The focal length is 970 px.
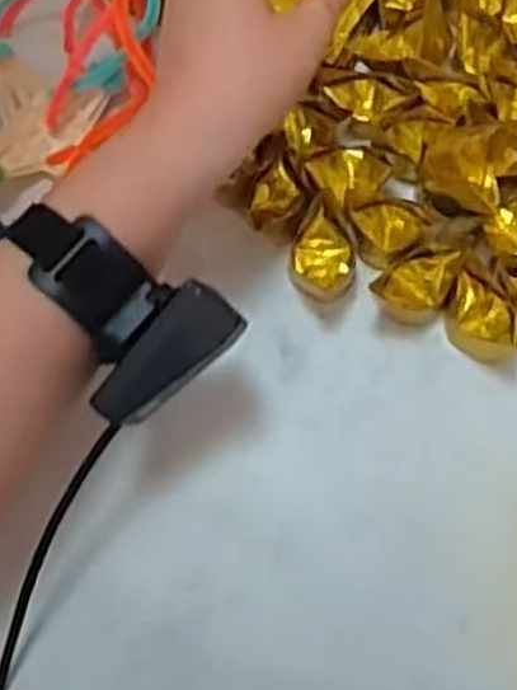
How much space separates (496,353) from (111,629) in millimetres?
234

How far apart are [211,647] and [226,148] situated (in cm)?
23.6

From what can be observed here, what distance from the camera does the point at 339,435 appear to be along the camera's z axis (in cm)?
51.2

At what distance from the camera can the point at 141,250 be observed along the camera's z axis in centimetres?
42.2

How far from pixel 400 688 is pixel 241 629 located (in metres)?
0.081

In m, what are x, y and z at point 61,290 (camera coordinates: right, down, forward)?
(-0.080, -0.023, 0.406)

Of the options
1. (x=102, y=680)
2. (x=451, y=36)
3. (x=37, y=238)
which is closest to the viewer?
(x=37, y=238)

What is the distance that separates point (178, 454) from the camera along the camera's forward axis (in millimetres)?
514

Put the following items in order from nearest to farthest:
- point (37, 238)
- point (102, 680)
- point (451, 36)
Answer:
point (37, 238) < point (102, 680) < point (451, 36)

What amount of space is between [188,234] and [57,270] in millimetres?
140

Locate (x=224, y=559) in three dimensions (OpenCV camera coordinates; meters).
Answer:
(-0.016, 0.103, 0.496)

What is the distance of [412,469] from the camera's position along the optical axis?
50.9cm

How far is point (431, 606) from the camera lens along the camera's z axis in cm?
49.4

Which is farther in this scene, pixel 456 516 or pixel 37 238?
pixel 456 516

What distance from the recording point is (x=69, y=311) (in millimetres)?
410

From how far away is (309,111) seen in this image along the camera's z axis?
1.753 ft

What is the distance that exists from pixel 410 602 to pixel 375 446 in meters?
0.077

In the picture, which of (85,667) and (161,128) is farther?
(85,667)

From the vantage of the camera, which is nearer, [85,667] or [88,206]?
[88,206]

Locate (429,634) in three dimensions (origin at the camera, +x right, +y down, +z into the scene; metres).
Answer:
(0.085, 0.140, 0.492)

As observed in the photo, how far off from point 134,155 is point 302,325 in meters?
0.150

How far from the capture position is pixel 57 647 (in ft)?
1.613

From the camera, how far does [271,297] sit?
52.8 cm
